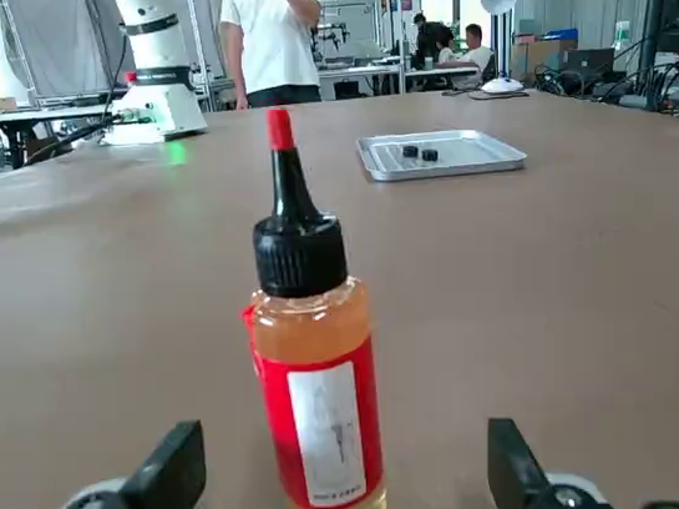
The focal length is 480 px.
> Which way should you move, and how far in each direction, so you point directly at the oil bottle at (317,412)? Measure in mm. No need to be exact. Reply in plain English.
The move is 7 mm left and 16 mm up.
